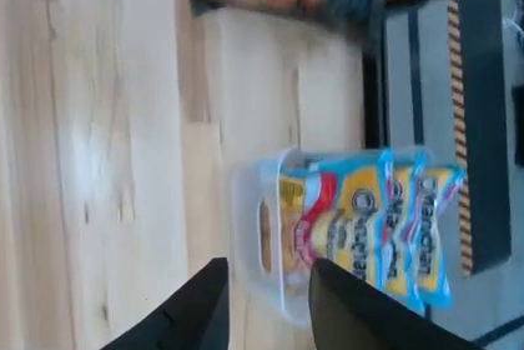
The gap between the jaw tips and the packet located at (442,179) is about 13.0in.
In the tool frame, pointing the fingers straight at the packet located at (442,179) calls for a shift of 7.2in right and 2.1in down.
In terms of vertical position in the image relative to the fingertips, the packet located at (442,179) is further up.
